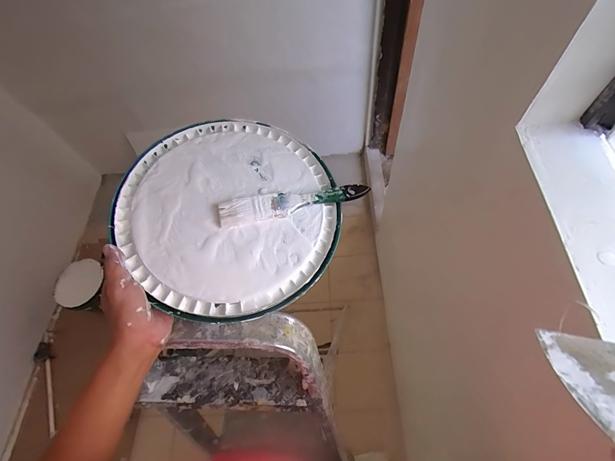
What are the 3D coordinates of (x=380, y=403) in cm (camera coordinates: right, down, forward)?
(41.4, 98.1, 174.1)

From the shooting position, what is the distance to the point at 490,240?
4.951ft

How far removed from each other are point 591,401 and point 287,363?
0.389 metres

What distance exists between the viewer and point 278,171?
0.457m

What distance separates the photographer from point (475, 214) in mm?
1509

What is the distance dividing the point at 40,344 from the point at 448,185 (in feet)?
9.201

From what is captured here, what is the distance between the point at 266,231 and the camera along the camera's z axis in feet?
1.347

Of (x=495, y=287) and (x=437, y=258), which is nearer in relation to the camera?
(x=495, y=287)

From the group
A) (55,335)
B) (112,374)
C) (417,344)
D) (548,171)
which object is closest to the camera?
(112,374)

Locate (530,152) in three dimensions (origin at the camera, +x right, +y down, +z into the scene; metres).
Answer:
(0.299, -0.104, 0.411)

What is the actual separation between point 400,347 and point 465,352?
0.379m

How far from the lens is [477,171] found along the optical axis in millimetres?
1396

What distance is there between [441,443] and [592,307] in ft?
5.462

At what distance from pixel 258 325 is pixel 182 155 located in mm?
262

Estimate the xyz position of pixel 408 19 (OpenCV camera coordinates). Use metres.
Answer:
(0.516, -1.078, 1.571)

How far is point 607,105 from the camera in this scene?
0.383 metres

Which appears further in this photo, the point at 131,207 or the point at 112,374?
the point at 131,207

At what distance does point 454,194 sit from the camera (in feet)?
4.996

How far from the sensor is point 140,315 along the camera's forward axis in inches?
13.61

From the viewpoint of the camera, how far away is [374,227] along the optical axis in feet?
7.293

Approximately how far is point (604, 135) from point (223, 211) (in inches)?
20.77

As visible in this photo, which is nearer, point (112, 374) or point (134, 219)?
point (112, 374)

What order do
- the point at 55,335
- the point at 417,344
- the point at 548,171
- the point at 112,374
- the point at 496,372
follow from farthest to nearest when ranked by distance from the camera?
the point at 55,335
the point at 417,344
the point at 496,372
the point at 548,171
the point at 112,374
